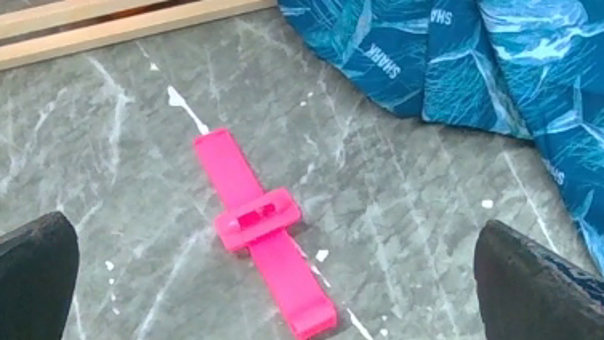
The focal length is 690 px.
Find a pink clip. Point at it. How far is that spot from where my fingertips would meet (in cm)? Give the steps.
Where the fingertips would meet: at (274, 230), depth ≈ 14.9 cm
Pink clip: at (260, 217), depth ≈ 42.3 cm
Forward = object depth − fingertip depth = 42.3 − 14.9 = 27.4 cm
Right of the fingertips ≈ -2.0 cm
Down from the fingertips ≈ 2.4 cm
Straight-line distance = √(forward² + right² + down²) = √(27.4² + (-2.0)² + 2.4²) = 27.6 cm
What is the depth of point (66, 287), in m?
0.142
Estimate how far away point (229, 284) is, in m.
0.410
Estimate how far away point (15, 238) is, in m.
0.123
